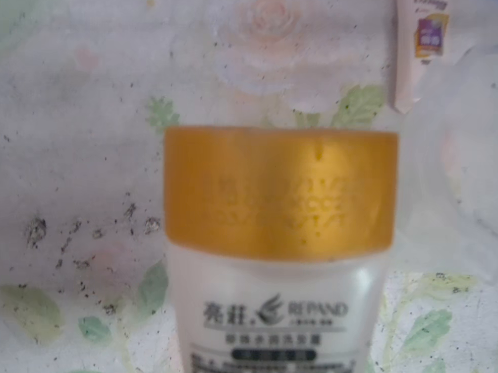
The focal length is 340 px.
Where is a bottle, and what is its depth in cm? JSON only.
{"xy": [278, 199], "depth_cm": 5.4}
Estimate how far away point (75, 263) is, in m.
0.215
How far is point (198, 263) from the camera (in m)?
0.061
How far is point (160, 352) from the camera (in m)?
0.216
